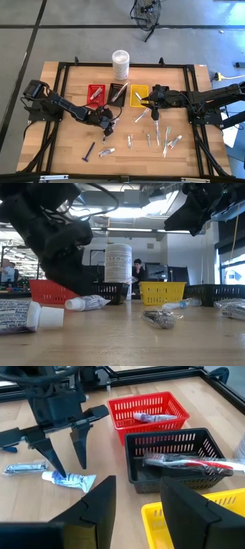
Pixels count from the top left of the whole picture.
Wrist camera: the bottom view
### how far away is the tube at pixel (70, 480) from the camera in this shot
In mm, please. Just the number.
318

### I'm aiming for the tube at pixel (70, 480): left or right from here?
left

